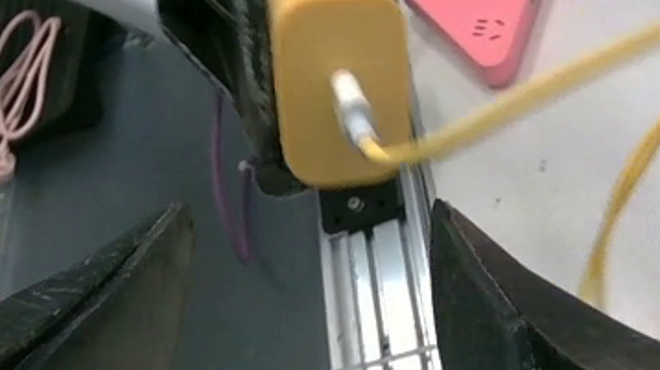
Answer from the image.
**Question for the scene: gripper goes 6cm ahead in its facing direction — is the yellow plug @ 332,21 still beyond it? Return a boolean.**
False

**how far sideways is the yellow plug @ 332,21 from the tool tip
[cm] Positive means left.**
-0.5

